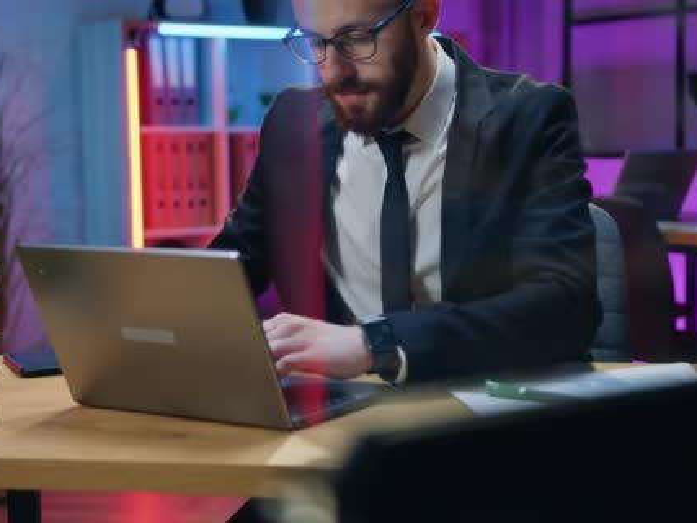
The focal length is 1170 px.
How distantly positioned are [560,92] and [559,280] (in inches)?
12.9

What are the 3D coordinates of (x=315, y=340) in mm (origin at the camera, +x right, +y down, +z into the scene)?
(-39, 94, 1385)

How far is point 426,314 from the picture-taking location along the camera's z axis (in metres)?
1.48

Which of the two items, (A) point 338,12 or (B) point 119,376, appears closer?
(B) point 119,376

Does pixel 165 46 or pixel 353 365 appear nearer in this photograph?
pixel 353 365

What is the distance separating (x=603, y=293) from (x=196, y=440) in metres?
0.90

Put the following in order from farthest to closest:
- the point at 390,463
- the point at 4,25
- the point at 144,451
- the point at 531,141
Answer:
1. the point at 4,25
2. the point at 531,141
3. the point at 144,451
4. the point at 390,463

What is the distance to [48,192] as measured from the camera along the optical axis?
14.9 ft

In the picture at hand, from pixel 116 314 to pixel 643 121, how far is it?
5533 mm

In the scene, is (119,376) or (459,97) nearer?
(119,376)

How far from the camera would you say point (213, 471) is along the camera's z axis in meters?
1.15

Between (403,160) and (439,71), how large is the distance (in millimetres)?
152

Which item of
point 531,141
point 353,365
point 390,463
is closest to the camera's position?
point 390,463

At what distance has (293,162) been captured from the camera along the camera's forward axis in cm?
191

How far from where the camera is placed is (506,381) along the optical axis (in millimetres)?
1433

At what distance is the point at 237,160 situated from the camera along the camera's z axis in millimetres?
4748

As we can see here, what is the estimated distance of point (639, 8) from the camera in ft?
20.8

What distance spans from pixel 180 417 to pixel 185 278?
8.7 inches

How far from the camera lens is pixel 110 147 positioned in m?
4.47

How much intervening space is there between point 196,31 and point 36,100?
0.66 metres

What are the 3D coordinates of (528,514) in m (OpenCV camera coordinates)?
(0.05, 0.07, 0.32)

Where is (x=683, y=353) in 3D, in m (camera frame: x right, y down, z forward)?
(1.15, 0.32, 4.03)

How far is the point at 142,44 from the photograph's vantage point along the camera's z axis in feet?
14.5
